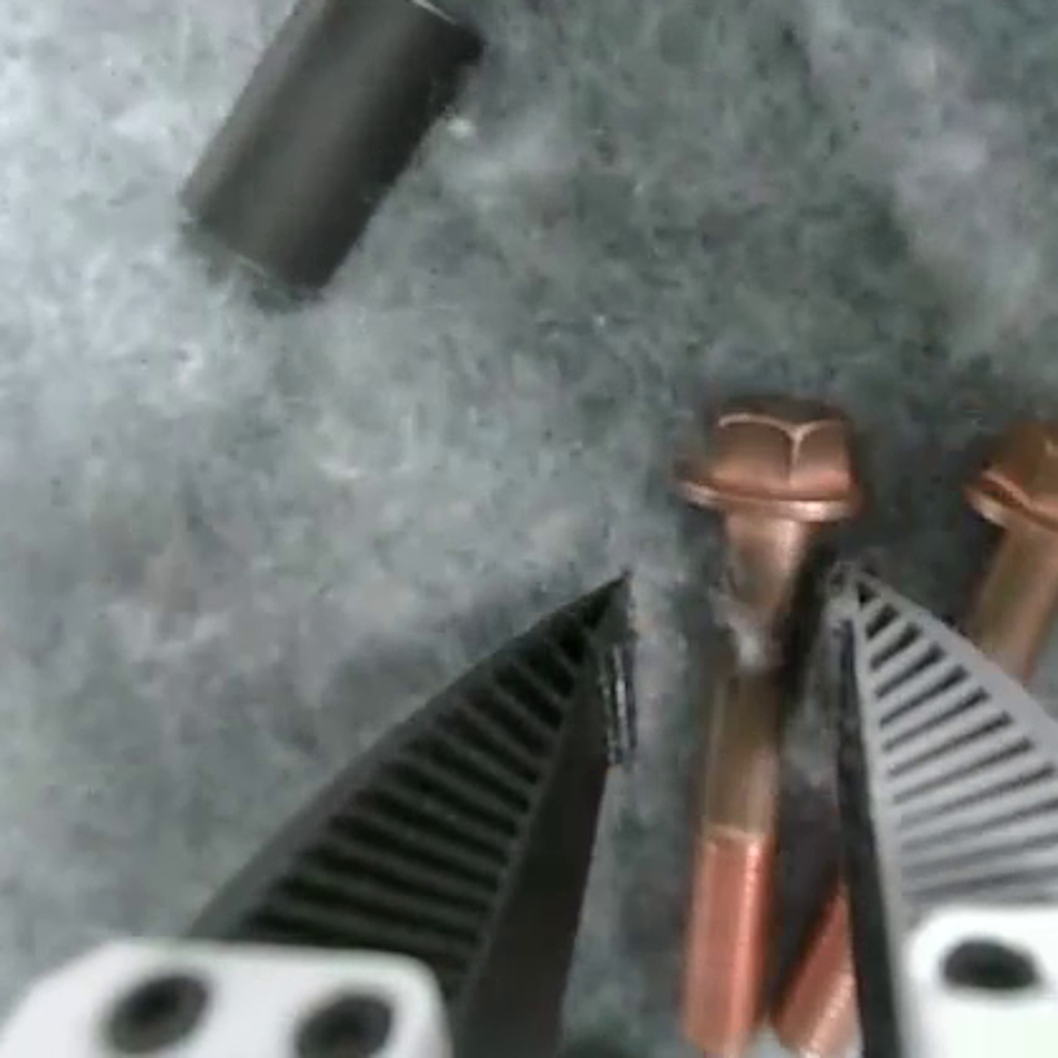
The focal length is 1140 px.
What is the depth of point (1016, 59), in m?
0.116
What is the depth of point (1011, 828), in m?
0.084
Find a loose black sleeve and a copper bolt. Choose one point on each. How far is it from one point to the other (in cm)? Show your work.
Loose black sleeve: at (332, 110), depth ≈ 11.8 cm
Copper bolt: at (747, 783), depth ≈ 12.2 cm
Gap in the image plane ≈ 8.3 cm
Depth gap = 12.2 - 11.8 = 0.4 cm
Total distance = sqrt(gap in the image plane^2 + depth gap^2) = sqrt(8.3^2 + 0.4^2) = 8.3 cm
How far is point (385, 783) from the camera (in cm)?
9.8
